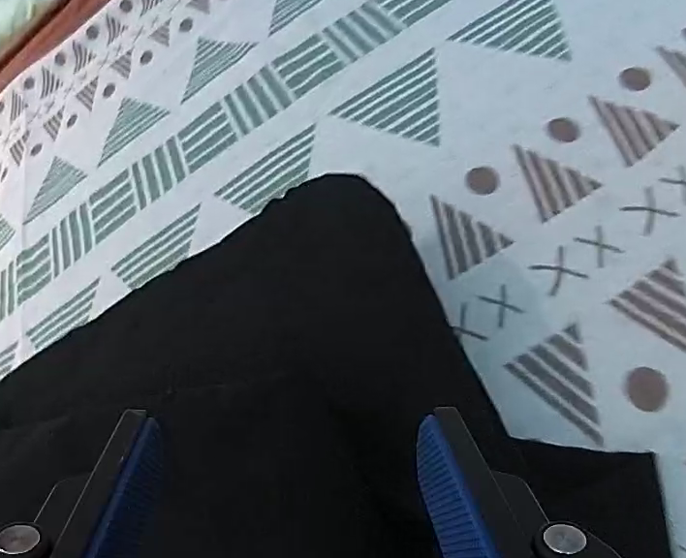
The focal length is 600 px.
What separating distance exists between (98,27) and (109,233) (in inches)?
12.10

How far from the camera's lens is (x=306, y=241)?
0.222 m

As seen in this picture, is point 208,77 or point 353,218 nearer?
point 353,218

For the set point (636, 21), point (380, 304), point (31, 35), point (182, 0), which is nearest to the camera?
point (380, 304)

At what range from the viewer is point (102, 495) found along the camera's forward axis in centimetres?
8.5

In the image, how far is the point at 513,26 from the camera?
30.1 centimetres

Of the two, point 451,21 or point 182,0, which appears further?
point 182,0

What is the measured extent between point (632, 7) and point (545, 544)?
290mm

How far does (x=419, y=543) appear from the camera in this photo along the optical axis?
159 millimetres

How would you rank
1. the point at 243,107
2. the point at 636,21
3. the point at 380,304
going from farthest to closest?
1. the point at 243,107
2. the point at 636,21
3. the point at 380,304

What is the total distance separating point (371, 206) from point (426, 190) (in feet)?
0.214

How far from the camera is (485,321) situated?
0.742 ft

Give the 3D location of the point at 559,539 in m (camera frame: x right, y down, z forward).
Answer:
(0.032, 0.037, 0.077)

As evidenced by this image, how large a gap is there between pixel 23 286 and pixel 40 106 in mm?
241

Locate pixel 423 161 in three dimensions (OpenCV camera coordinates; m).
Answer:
(0.039, -0.056, 0.284)

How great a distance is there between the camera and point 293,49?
1.258 ft

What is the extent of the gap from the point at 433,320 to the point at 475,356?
4.0cm

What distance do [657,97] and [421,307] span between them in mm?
154

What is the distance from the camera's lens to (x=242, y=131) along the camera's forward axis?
366 millimetres

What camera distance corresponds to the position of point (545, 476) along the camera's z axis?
0.178 meters

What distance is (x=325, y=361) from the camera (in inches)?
7.74

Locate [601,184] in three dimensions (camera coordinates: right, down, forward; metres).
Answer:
(0.108, -0.039, 0.231)
